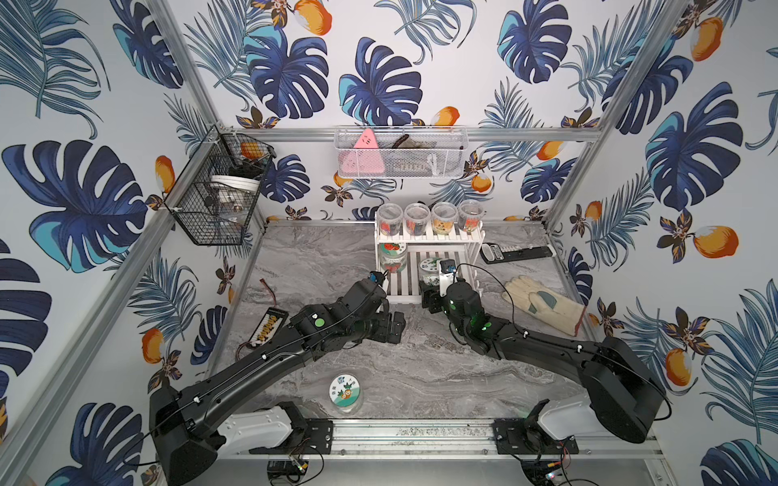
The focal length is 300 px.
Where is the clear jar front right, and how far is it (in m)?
(444, 215), 0.792 m
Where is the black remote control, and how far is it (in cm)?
(490, 252), 113.7 cm
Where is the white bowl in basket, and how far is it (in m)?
(239, 186), 0.809 m
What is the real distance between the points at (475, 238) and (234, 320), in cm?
80.4
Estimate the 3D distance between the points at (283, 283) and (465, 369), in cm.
65.9
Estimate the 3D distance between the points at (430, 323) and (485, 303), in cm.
20.2
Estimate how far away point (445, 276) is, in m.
0.735
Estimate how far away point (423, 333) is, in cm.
94.4
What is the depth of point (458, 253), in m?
0.981
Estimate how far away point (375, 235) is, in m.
0.806
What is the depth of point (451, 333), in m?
0.742
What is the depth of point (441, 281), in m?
0.753
